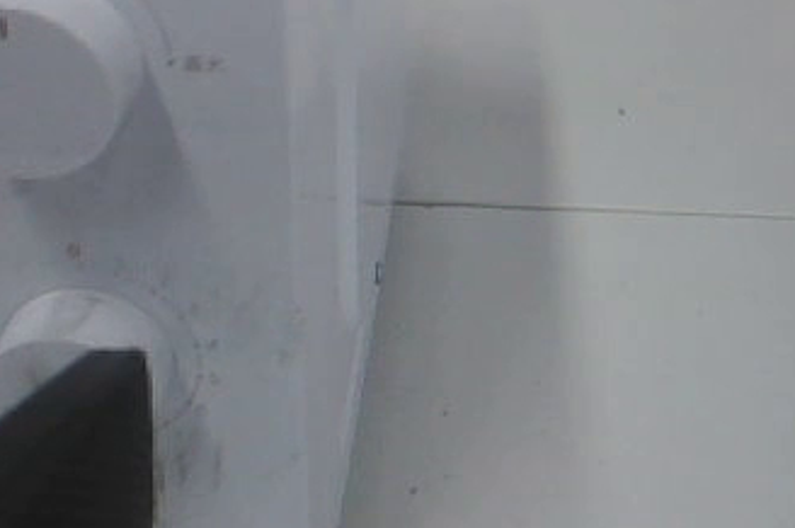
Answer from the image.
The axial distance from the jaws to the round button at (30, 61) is 11.0 centimeters.
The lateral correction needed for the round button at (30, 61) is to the left.
